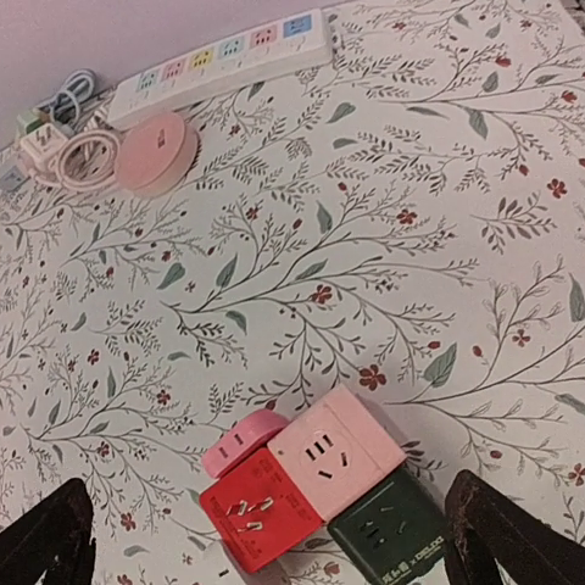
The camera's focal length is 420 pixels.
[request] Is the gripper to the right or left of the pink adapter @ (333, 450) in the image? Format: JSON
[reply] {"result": "left"}
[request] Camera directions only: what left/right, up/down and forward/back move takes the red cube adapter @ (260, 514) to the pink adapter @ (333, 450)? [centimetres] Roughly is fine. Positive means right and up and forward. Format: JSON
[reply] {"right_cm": 4, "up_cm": 4, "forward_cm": 0}
